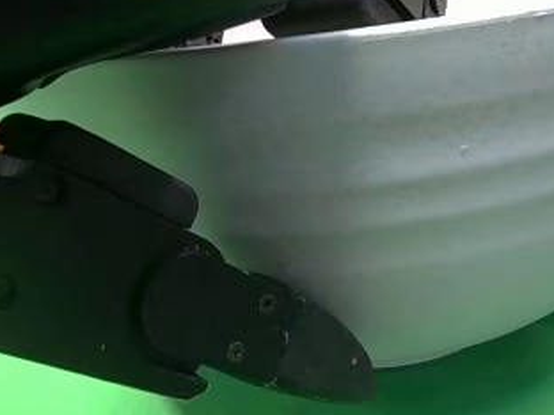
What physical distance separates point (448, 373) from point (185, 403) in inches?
2.74

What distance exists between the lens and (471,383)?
0.571ft

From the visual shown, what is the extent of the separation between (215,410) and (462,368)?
0.065m

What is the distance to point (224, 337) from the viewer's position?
0.131m

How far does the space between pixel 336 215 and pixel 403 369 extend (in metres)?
0.060

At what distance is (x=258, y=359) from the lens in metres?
0.136

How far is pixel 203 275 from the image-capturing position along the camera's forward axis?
0.127m

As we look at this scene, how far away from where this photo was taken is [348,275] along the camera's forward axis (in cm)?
15.6

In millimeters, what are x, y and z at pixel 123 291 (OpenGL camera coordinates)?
(-25, -14, -118)

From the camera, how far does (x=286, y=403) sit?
0.182 m

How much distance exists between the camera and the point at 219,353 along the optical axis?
5.09 inches

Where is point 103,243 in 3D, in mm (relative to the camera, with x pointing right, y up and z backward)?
(-27, -6, -115)

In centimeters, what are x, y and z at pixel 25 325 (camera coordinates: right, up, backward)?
(-3.7, -1.7, -10.8)

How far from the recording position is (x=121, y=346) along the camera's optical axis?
0.389 feet

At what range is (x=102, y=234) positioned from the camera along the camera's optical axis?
11.4cm
